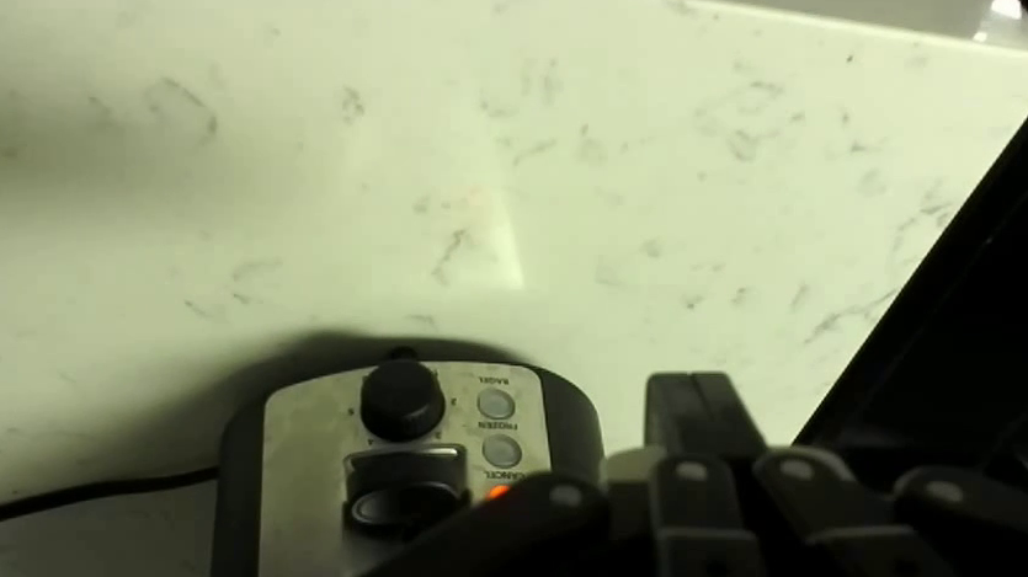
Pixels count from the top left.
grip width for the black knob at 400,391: 2.8 centimetres
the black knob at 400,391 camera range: 30.9 centimetres
